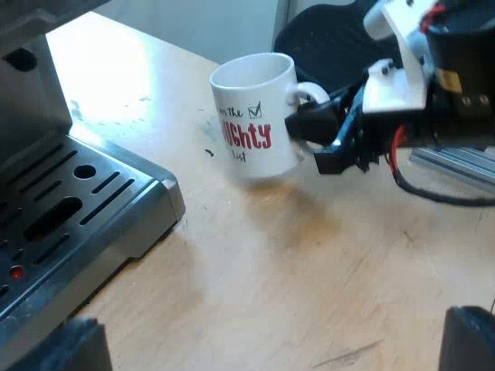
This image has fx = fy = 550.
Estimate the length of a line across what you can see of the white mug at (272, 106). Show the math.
Actual size ~ 11.6 cm
Edge pixels: (260, 54), (288, 169)
Apparent size = sqrt((288 - 260)**2 + (169 - 54)**2) = 118 px
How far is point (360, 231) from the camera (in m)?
0.547
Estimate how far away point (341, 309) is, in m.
0.480
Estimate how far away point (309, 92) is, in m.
0.485
